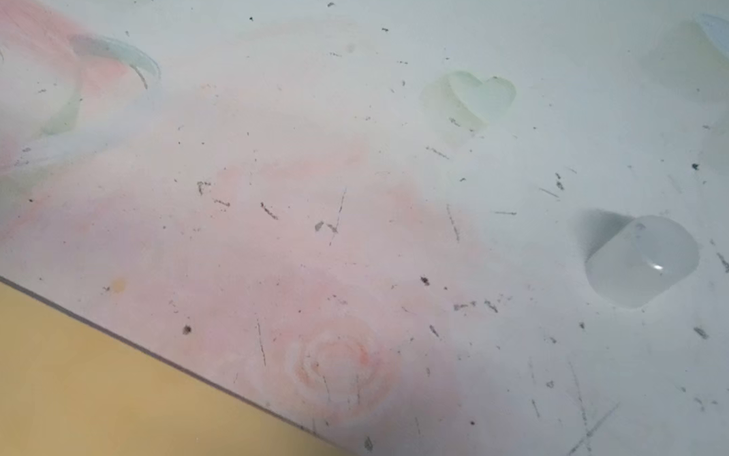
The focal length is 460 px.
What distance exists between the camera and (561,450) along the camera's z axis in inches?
6.57

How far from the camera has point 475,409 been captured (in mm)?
168

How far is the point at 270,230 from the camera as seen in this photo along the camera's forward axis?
0.191 m

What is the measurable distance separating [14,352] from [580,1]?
0.346m

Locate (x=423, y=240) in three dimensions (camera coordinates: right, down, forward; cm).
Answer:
(2.3, 0.7, 20.4)

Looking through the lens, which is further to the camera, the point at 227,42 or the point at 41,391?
the point at 227,42

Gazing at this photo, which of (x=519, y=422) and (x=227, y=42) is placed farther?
(x=227, y=42)

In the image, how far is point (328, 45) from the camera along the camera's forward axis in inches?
10.34

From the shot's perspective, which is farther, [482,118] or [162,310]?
[482,118]

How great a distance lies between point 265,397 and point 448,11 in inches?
9.25

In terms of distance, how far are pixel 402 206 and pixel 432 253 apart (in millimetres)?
24

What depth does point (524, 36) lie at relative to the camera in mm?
296

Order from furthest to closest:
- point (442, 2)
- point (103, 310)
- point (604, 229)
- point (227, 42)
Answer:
1. point (442, 2)
2. point (227, 42)
3. point (604, 229)
4. point (103, 310)

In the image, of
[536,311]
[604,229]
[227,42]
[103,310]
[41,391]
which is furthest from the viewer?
[227,42]

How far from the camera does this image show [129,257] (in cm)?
16.9

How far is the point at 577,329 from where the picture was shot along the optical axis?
19.6 centimetres

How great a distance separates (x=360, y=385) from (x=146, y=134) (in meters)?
0.143

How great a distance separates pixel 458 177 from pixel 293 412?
0.127 m

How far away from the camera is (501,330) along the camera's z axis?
0.188 m

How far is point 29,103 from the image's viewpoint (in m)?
0.201

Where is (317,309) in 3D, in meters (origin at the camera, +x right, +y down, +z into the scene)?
(-0.018, 0.030, 0.175)

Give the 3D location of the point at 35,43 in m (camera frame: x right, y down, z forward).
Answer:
(-0.168, -0.089, 0.222)

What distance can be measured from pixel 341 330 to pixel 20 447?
0.384 feet
